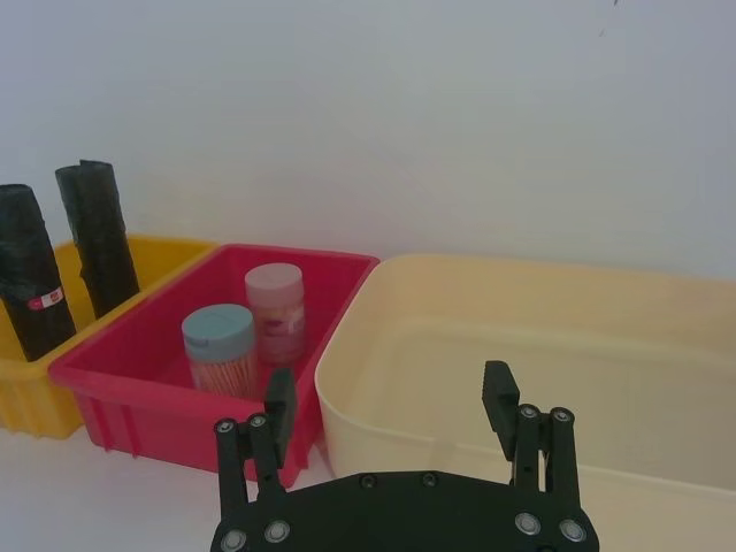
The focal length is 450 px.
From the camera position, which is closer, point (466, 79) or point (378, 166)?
point (466, 79)

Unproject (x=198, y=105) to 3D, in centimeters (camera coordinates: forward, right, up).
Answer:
(48.2, -17.9, 18.4)

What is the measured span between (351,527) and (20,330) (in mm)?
373

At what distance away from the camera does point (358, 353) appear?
0.36 metres

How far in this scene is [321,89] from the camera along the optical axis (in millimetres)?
440

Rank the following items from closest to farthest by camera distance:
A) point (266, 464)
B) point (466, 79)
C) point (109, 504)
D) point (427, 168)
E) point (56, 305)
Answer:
point (266, 464)
point (109, 504)
point (56, 305)
point (466, 79)
point (427, 168)

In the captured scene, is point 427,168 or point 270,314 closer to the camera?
point 270,314

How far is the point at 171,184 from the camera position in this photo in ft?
1.76

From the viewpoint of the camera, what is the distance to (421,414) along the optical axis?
35.2 cm

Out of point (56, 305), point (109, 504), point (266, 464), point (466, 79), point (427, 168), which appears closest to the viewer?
point (266, 464)

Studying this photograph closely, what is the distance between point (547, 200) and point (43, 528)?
463mm

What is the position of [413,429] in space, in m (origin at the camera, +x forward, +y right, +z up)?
(0.339, 0.036, -0.115)

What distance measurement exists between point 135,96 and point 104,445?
373 mm

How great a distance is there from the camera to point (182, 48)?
456mm

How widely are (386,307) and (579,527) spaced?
0.33 meters

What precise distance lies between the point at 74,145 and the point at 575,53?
56.0 cm

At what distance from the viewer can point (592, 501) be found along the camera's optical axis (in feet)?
0.70

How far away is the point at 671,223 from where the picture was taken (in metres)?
0.41

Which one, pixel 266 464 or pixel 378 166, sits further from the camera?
pixel 378 166

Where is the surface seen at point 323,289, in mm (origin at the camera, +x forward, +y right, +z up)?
(466, -43, -13)

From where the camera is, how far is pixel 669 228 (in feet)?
1.36

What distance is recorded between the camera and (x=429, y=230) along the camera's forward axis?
481mm

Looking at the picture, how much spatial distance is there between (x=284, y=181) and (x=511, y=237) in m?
0.25
